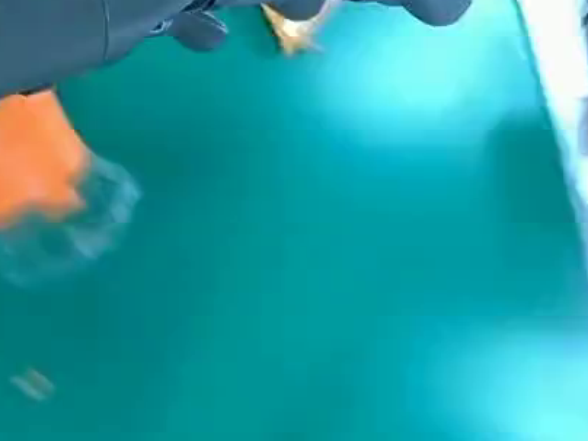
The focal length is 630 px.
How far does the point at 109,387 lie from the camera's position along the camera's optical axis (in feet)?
1.077

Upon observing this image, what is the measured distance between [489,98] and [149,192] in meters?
0.505

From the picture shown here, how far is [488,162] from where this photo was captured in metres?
0.705

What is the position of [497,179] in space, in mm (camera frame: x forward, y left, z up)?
(721, -237, 48)

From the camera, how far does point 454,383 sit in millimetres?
604

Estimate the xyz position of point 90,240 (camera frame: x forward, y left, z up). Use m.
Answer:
(0.324, 0.104, -0.010)

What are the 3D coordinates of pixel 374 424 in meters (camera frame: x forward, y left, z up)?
(0.503, -0.064, -0.161)

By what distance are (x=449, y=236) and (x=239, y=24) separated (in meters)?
0.317

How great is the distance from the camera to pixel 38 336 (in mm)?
301

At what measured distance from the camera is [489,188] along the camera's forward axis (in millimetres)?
705

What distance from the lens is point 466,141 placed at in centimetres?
66.5

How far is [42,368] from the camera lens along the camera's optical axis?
30.2 centimetres

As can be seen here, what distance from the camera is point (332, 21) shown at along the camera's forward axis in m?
0.498

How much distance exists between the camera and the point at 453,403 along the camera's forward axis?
0.602 meters

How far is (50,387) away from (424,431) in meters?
0.360
